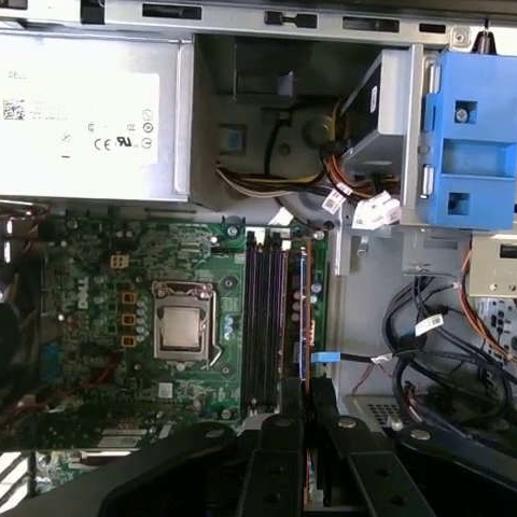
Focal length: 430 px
11 cm wide hole, the processor socket at [183, 304] pass or not
(yes/no)
Yes
Guess how far the processor socket at [183, 304] is from the lens.
It's 35.3 cm away.
